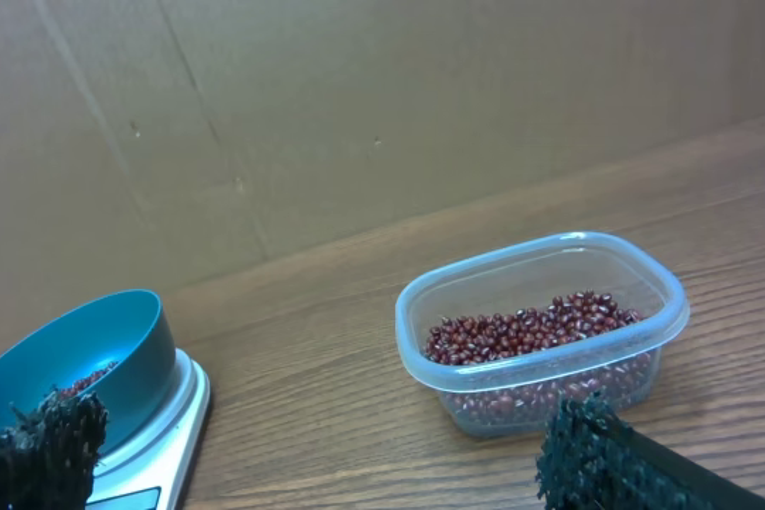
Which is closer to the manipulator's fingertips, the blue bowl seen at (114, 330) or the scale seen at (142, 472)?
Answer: The scale.
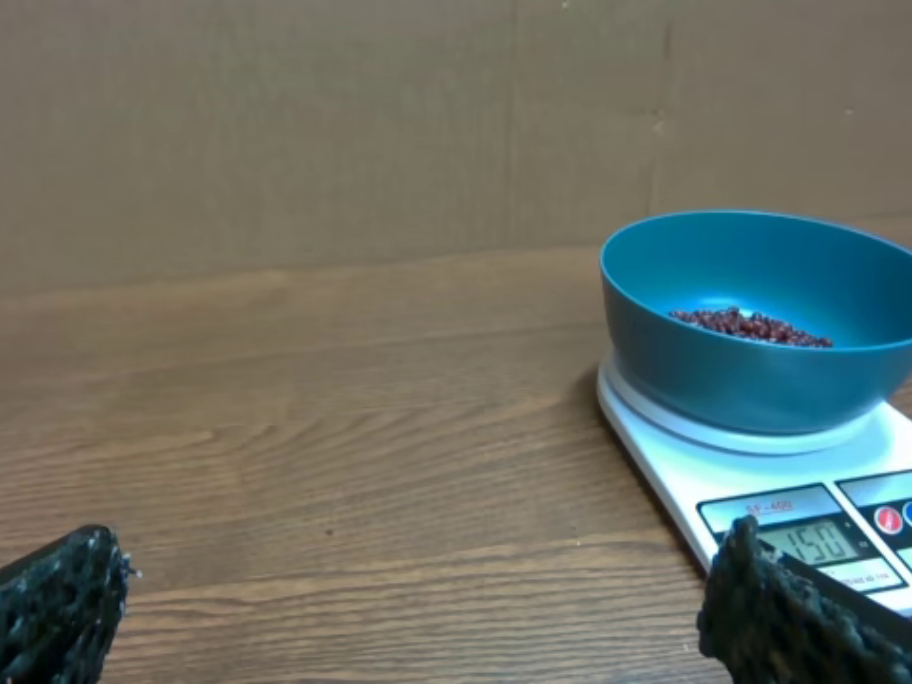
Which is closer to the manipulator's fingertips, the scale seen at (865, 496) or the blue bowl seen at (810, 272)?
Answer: The scale.
